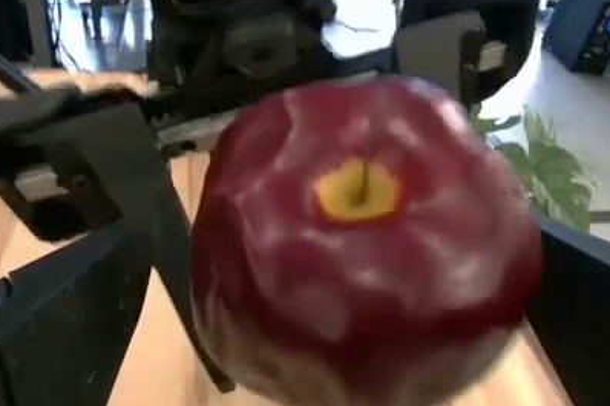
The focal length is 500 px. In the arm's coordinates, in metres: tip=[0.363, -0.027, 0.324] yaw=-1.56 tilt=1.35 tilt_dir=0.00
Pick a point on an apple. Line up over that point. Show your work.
Apple: at (365, 258)
Going straight down, the gripper lands at: (342, 236)
Error right in the picture ~ -0.001 m
Error up in the picture ~ -0.026 m
Picture right, in the arm's axes = (cos(yaw), sin(yaw)) = (cos(-1.56), sin(-1.56)) = (0.011, -1.000)
Picture up, in the arm's axes = (-sin(yaw), cos(yaw)) = (1.000, 0.011)
Move = error right * picture right + error up * picture up = -0.001 * (0.011, -1.000) + (-0.026) * (1.000, 0.011) = (-0.026, 0.001) m
Goal = tip + move = (0.363, -0.027) + (-0.026, 0.001) = (0.337, -0.026) m
Length of the move = sqrt((-0.026)**2 + 0.001**2) = 0.026 m
Lined up already (within 0.02 m)? 0.026 >= 0.02, so no
